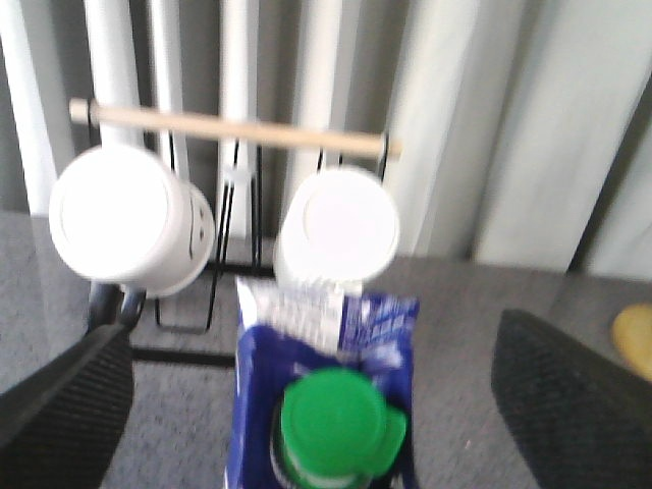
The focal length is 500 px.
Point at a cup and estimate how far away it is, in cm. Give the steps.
Pixel: (132, 226)
Endpoints: (113, 283), (152, 153)
Size in the image = sqrt((152 - 113)**2 + (283 - 153)**2) = 136 px
True size ~ 8.8 cm
Distance = focal length * true size / size in the image = 500 * 8.8 / 136 = 32.4 cm
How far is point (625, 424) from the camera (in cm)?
6.6
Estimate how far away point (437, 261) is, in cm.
58.0
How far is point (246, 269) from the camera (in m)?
0.519
